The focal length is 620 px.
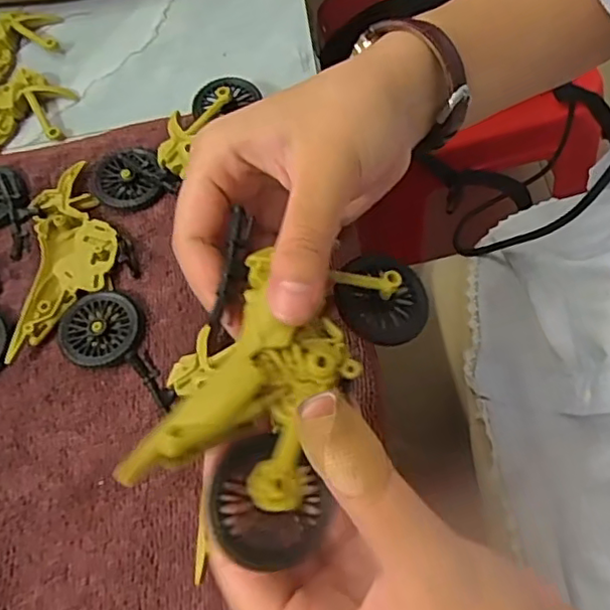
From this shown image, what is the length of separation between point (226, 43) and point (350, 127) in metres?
0.207

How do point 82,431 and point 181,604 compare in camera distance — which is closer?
point 181,604

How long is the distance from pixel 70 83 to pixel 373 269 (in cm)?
25.8

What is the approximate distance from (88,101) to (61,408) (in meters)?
0.189

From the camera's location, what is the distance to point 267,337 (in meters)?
0.210

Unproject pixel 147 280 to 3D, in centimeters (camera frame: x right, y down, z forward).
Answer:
(-7.8, -1.4, 32.8)

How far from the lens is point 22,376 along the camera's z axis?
1.051 feet

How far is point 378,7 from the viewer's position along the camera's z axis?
71.1 centimetres

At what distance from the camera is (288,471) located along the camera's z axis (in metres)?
0.187

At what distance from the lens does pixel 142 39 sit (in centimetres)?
39.7

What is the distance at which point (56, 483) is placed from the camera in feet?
0.983

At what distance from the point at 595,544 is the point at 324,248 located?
0.269 meters

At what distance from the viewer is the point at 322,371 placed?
8.04 inches

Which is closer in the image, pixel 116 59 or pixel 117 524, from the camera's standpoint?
pixel 117 524

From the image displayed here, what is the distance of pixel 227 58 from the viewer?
37.9 centimetres

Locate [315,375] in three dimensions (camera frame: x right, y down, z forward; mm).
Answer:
(5, 22, 203)

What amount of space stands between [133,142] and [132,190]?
34 mm

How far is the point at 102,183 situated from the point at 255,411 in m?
0.197

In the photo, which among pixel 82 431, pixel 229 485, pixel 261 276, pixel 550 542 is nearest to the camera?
pixel 229 485

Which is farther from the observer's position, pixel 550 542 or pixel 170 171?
pixel 550 542

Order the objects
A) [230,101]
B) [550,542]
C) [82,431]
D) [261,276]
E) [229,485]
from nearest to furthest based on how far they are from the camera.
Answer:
[229,485] < [261,276] < [82,431] < [230,101] < [550,542]

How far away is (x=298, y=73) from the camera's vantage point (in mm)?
369

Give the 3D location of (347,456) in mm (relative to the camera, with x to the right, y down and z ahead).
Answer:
(12, 40, 169)
